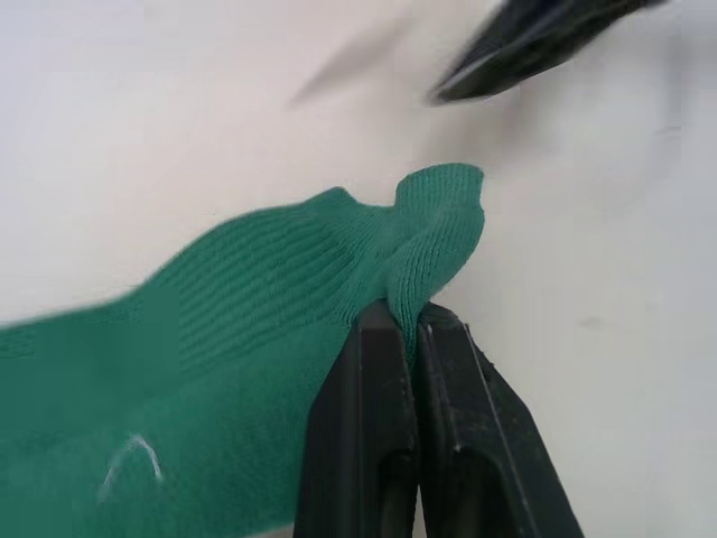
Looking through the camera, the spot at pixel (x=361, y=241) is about 13 cm away.
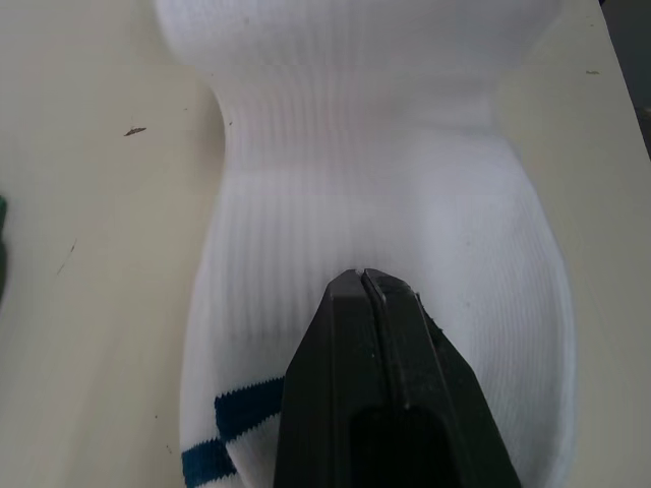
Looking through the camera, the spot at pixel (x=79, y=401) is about 10 cm away.
